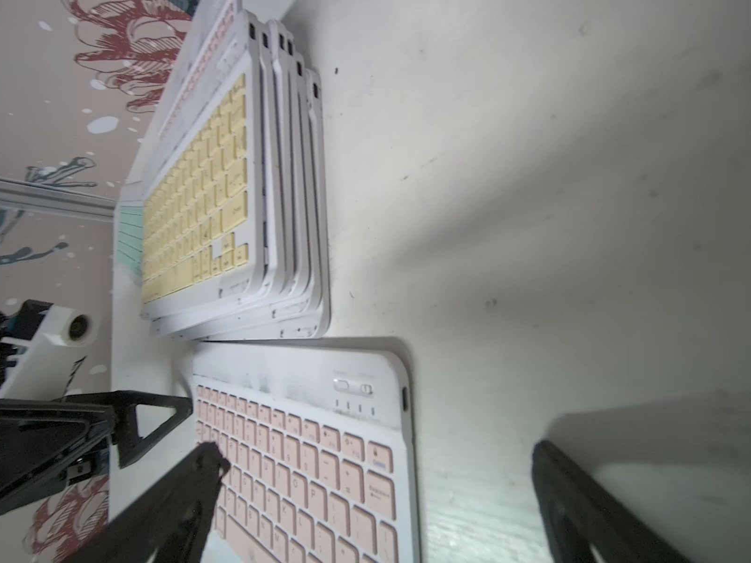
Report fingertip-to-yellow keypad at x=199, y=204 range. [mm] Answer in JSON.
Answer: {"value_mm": 191}
